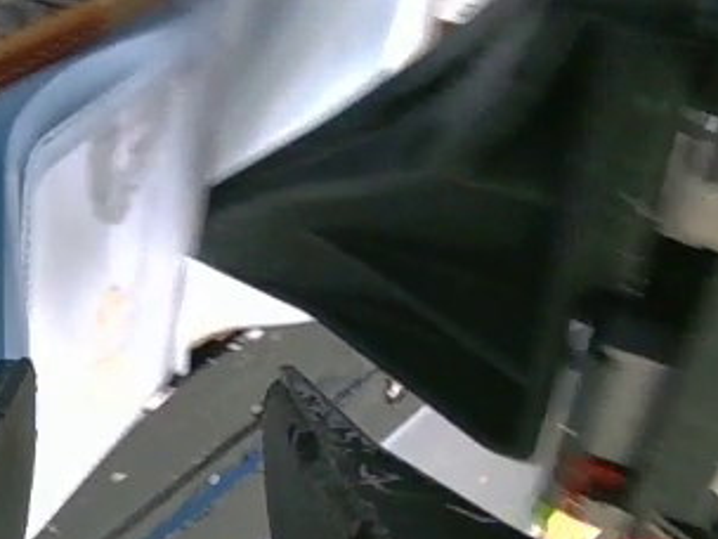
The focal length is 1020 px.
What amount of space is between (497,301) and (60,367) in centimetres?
8.0

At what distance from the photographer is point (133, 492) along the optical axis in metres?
0.265

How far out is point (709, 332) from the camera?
4.84 inches

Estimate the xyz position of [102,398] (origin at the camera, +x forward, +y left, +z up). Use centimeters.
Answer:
(20.6, 5.4, -2.7)

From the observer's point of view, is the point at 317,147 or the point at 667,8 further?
the point at 317,147

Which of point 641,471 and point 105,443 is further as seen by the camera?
point 105,443

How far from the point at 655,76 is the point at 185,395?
17.4 cm

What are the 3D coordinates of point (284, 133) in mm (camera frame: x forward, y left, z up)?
(214, 16, 28)

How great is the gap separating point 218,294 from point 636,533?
0.102 metres

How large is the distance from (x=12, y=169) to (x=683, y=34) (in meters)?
0.094

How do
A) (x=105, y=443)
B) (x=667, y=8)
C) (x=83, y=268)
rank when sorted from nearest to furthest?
1. (x=667, y=8)
2. (x=83, y=268)
3. (x=105, y=443)

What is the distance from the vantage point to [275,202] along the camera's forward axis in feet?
0.582

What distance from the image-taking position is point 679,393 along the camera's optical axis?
13.5 cm

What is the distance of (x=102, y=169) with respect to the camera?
0.166 metres

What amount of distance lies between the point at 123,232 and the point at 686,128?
0.333 feet

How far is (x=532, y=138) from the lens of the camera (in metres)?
0.132

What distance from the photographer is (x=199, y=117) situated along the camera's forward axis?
186 mm

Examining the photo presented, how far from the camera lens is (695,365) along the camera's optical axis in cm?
12.9

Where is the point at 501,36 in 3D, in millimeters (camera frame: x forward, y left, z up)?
(150, -19, 33)

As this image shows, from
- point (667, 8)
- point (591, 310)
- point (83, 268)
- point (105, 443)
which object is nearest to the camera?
point (667, 8)

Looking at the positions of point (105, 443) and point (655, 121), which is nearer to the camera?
point (655, 121)

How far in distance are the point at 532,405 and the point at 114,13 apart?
0.091m

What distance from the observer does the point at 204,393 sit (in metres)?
0.267
